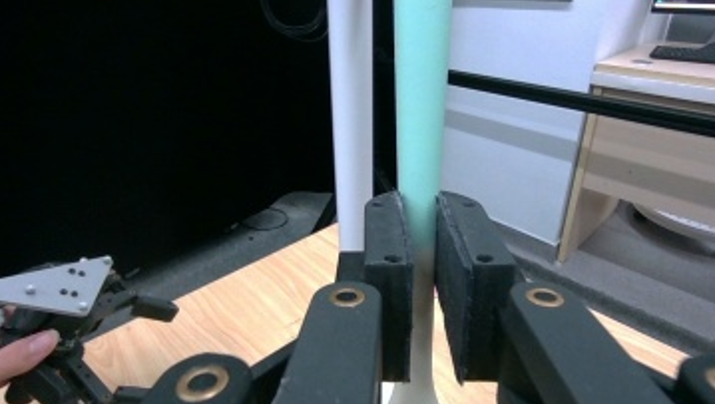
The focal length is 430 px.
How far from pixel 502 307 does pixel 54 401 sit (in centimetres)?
39.1

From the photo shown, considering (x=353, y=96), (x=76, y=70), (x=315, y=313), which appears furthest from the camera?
(x=76, y=70)

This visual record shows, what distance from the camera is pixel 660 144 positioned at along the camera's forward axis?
120.9 centimetres

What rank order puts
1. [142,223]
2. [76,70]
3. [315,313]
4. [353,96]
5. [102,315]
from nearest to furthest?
[315,313]
[353,96]
[102,315]
[76,70]
[142,223]

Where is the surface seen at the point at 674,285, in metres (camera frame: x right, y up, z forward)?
(1.098, -0.290, 1.429)

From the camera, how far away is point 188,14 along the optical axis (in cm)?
134.4

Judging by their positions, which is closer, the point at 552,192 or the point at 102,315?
the point at 102,315

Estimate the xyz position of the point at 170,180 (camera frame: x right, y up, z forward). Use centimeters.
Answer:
(-63.1, 7.4, 150.3)

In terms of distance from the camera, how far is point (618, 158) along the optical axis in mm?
1310

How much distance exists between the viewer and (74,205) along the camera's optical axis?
132.0cm

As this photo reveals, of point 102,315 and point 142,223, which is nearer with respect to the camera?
point 102,315

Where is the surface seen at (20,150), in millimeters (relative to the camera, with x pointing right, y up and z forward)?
(-880, 136, 1179)

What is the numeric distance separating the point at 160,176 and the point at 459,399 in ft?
4.301

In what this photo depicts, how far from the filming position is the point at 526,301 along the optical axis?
0.067 metres

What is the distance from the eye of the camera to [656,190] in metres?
1.260

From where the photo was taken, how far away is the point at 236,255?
1698mm

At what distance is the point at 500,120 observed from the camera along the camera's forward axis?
1570 millimetres

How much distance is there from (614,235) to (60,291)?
1.880 meters

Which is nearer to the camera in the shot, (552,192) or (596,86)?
(596,86)

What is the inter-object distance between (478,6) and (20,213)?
1531 millimetres

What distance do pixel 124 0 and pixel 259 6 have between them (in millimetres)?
430

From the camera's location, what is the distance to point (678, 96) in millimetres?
1093

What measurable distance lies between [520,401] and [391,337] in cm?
2.4
